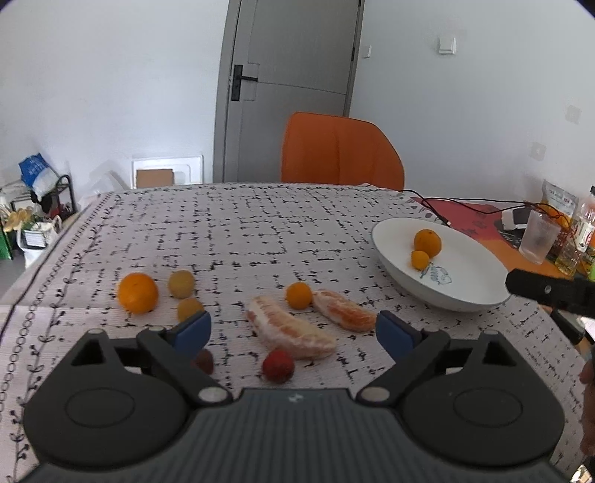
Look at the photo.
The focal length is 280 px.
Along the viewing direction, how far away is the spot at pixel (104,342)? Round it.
7 cm
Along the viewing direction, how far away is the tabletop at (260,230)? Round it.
37 cm
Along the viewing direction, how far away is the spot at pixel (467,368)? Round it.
6 cm
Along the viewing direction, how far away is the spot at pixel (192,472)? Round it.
3 cm
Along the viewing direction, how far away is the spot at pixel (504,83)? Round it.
65 cm
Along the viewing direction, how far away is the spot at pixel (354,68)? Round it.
155 cm
